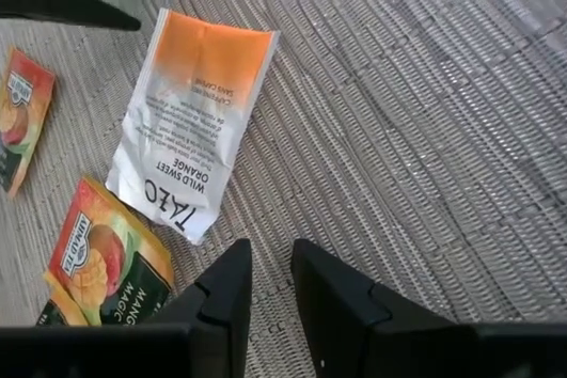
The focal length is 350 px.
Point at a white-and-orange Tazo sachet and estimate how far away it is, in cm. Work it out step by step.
Pixel: (191, 119)
Edges: (153, 222), (219, 24)
Apparent size = sqrt((219 - 153)^2 + (222 - 24)^2) = 209 px
True size: about 7.9 cm
Distance from the camera = focal length * true size / apparent size = 350 * 7.9 / 209 = 13.2 cm
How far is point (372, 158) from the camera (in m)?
0.099
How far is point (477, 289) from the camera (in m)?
0.082
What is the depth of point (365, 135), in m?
0.100
